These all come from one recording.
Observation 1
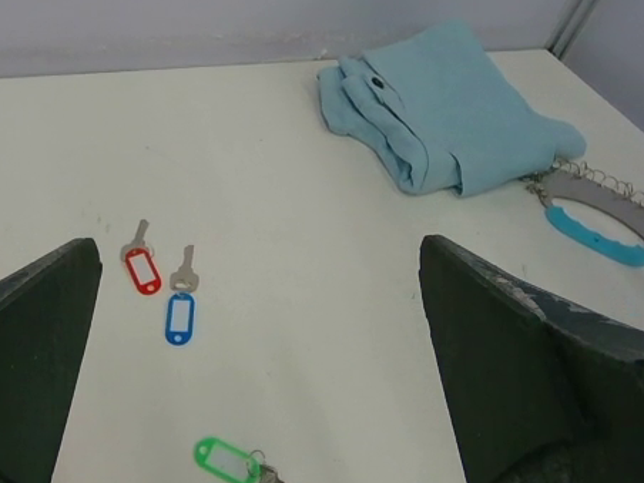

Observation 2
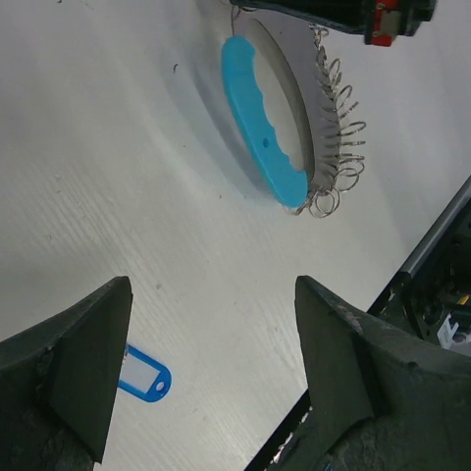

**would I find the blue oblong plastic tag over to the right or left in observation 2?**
left

